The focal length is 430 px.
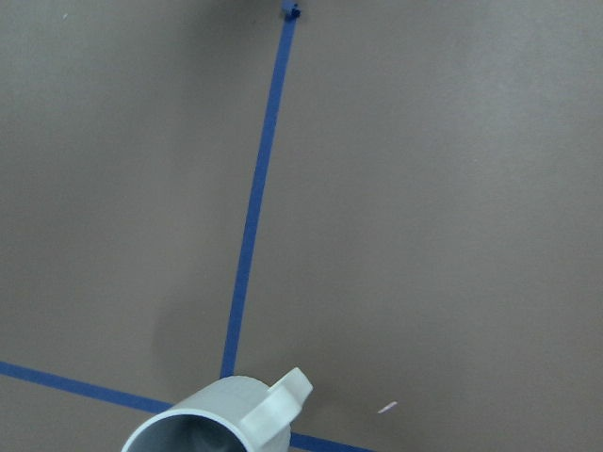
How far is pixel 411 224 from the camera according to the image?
0.297 metres

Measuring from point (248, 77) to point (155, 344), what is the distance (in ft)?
0.673

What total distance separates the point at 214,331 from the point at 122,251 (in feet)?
0.296

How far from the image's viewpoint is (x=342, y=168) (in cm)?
30.9

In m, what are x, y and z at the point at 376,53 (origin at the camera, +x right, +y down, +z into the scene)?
(0.055, -0.126, 0.319)

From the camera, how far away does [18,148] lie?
13.35 inches

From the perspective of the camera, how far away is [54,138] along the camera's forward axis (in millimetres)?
337

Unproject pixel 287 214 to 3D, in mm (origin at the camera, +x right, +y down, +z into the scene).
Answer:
(-10, -7, 308)

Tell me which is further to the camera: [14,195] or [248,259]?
[14,195]

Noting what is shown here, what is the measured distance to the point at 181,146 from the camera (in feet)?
1.063

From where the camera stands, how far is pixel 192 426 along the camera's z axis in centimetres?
26.9

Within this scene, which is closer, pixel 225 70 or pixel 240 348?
pixel 240 348

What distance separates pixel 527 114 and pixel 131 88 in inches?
11.47

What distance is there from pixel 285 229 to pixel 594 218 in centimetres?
20.5

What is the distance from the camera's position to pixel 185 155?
0.322 meters

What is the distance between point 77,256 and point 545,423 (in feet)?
1.100

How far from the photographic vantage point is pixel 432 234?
0.965ft

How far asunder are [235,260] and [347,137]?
119 millimetres

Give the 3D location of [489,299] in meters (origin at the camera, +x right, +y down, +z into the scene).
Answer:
(0.122, 0.049, 0.283)

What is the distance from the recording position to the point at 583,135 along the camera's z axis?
0.293 m
